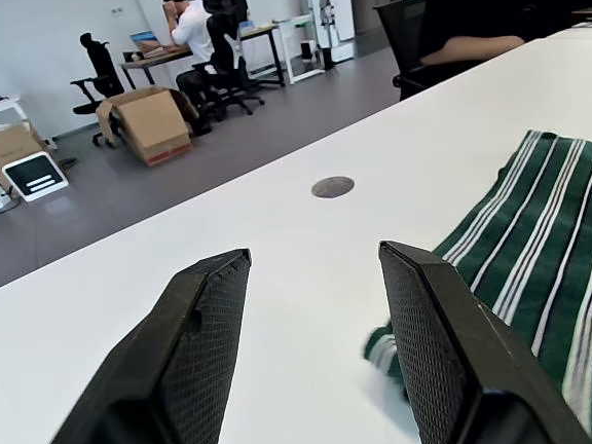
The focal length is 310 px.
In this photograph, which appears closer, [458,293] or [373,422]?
[458,293]

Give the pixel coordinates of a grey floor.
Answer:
(213, 154)

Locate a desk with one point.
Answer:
(167, 52)

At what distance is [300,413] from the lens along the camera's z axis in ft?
0.624

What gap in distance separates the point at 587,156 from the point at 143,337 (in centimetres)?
45.8

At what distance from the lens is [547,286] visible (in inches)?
8.83

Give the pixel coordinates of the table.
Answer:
(263, 276)

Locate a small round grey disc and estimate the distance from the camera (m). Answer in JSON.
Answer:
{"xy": [333, 188], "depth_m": 0.416}

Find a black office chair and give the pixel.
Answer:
(97, 66)

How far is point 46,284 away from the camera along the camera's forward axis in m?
0.357

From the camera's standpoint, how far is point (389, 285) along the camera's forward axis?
9.3 cm

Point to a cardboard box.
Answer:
(149, 122)

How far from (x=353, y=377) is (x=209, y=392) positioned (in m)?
0.163

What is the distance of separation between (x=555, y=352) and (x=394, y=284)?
174 mm

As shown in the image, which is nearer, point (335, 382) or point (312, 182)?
point (335, 382)

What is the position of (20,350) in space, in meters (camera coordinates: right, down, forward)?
(-0.257, 0.120, 0.280)

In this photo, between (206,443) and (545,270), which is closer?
(206,443)

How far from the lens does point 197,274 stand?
7.2 cm

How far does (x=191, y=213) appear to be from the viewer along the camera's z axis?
1.428ft

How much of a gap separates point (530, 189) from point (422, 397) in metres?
0.337

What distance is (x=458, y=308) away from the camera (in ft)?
0.199

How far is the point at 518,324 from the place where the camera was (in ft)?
0.667

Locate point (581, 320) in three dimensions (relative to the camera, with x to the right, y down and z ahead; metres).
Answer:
(0.185, 0.064, 0.198)
